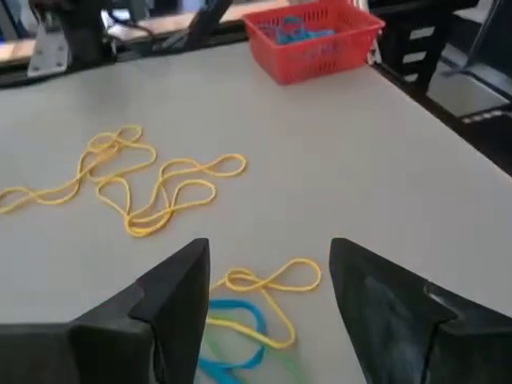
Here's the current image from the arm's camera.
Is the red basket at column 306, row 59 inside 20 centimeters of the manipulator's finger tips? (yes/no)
No
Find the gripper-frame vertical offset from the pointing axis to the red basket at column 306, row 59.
Up by 6.8 centimeters
